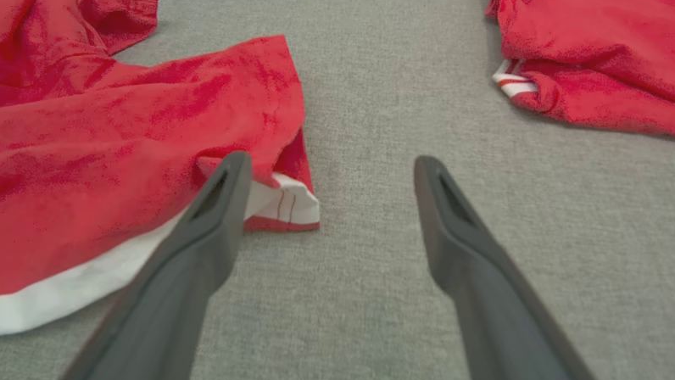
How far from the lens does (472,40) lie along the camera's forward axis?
0.880 ft

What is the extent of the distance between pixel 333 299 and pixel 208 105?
4.40 inches

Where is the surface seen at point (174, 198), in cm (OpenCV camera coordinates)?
(-5.8, 0.3, 14.8)

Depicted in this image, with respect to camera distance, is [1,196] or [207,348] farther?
[1,196]

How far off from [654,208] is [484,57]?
4.89 inches

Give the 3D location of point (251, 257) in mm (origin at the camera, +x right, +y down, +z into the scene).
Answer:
(-35, 27, 172)

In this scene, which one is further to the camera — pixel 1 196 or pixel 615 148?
pixel 615 148

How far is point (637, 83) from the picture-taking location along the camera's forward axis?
220 millimetres

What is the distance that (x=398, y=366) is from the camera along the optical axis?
151 millimetres

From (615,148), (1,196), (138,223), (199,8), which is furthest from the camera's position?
(199,8)

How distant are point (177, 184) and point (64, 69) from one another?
0.388 feet

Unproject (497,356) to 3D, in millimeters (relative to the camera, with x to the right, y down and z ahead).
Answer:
(25, 25, 67)

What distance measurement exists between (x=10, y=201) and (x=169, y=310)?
0.507 feet

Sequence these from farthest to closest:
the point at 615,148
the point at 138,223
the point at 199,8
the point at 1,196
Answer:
the point at 199,8, the point at 615,148, the point at 1,196, the point at 138,223

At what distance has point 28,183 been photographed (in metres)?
0.17

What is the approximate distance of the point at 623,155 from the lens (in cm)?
20.7

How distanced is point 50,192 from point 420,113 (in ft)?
0.58

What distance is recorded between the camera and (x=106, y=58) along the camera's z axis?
8.36 inches

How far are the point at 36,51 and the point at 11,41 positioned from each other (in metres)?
0.01

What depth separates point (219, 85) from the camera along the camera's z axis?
0.684 ft

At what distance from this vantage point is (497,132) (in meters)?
0.21

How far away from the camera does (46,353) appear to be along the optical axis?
15.3cm
